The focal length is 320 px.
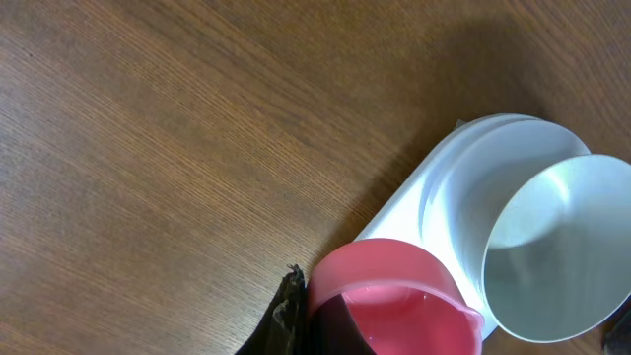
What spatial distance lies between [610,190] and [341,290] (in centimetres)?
21.8

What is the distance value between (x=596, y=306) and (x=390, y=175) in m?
0.158

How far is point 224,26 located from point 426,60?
5.64 inches

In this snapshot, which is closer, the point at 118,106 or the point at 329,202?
the point at 118,106

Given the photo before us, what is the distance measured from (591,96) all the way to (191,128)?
0.321 m

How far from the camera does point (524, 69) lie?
0.250 m

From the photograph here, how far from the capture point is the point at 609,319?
1.069 ft

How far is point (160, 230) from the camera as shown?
22.5 centimetres

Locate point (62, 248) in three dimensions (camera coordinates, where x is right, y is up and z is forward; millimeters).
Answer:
(-172, -48, 215)

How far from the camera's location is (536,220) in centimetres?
23.1

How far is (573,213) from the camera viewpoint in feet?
0.745

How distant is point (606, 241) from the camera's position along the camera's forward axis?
0.698 ft

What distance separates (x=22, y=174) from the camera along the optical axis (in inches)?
7.92

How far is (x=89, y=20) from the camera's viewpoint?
190 mm

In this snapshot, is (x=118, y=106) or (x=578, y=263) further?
(x=578, y=263)

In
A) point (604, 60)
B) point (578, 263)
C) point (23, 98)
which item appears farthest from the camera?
point (604, 60)

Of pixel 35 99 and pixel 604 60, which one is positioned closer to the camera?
pixel 35 99

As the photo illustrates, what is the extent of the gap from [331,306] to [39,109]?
0.224m

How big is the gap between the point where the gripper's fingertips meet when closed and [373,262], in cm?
2.4

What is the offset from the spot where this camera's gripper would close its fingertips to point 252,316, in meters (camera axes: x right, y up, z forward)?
(-0.049, -0.075, 0.157)

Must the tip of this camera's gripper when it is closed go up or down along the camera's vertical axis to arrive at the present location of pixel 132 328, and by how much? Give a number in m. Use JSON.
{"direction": "down", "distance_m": 0.079}

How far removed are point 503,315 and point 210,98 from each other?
0.236 meters

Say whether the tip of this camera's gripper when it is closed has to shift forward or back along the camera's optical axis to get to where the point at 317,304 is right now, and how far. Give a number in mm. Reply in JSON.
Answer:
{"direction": "back", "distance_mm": 21}

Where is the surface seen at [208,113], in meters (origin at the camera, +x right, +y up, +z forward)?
(-0.072, 0.043, 0.214)

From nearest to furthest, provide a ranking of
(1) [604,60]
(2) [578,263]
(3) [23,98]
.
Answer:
(3) [23,98]
(2) [578,263]
(1) [604,60]

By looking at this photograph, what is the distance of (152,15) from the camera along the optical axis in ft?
0.641

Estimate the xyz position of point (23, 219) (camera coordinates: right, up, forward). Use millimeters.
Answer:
(-191, -27, 207)
